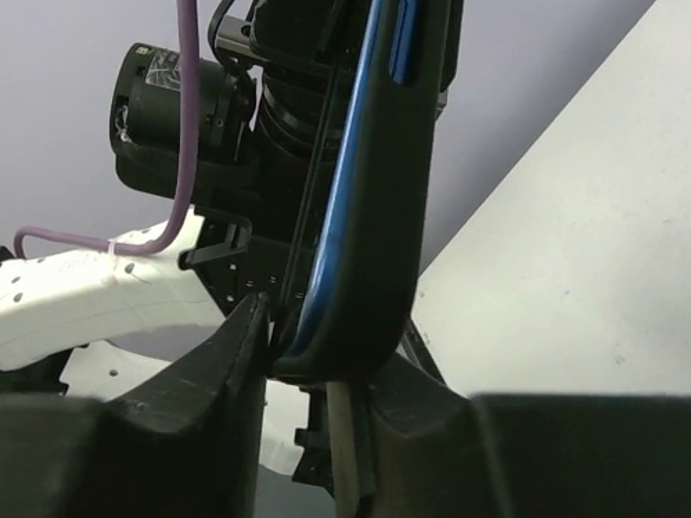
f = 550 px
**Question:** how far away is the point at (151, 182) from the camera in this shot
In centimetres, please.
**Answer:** 27.1

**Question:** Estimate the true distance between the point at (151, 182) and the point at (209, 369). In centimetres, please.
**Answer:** 20.3

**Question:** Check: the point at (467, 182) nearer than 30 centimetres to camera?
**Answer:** no

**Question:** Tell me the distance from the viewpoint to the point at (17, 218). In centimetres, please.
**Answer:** 61.1

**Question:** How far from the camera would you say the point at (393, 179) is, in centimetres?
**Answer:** 8.2

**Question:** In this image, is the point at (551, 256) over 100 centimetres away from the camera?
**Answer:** no

